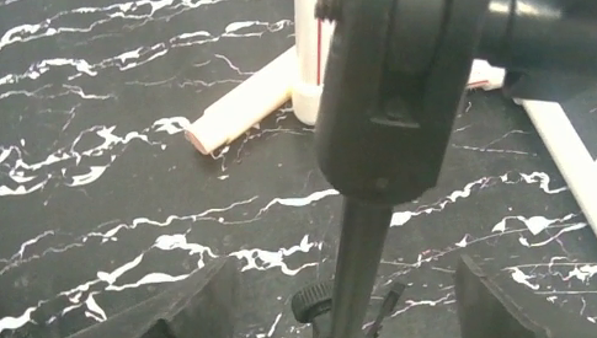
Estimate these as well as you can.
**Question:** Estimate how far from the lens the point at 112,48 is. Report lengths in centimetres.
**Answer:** It's 49.8 cm away.

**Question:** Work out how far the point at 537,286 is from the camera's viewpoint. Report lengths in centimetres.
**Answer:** Around 36.1 cm.

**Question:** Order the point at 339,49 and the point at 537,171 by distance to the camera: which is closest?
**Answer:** Looks like the point at 339,49.

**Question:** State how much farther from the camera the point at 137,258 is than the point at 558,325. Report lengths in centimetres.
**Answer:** Depth difference is 29.6 cm.

